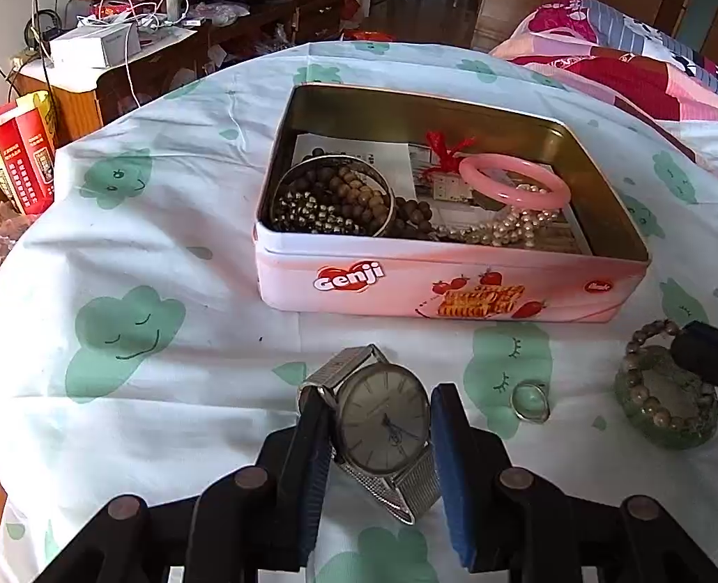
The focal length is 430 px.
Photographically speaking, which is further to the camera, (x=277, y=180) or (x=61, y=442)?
(x=277, y=180)

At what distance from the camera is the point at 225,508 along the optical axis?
0.07 metres

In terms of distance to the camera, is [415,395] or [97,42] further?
[97,42]

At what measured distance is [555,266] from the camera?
0.590 ft

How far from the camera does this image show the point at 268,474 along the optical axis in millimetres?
76

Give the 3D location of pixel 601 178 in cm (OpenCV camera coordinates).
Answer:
(15.2, -7.1, 23.2)

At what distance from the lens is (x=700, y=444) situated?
0.529ft

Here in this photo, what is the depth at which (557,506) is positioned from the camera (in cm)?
6.4

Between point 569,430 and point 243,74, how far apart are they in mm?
368

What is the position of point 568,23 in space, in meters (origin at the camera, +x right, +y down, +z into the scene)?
(0.639, -0.833, 1.021)

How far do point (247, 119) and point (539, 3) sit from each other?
9.878 feet

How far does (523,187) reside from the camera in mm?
270

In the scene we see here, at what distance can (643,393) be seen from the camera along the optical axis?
167mm

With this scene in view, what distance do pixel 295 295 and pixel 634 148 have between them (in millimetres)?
381

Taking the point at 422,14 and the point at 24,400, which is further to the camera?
the point at 422,14

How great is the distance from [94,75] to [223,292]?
97.1 centimetres

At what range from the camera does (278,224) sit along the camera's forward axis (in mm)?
208

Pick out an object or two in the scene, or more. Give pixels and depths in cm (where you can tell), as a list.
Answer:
- small ring (530,402)
- open pink tin (444,287): 18.8 cm
- red carton (19,154)
- silver mesh-strap watch (384,419)
- pink bangle (514,182)
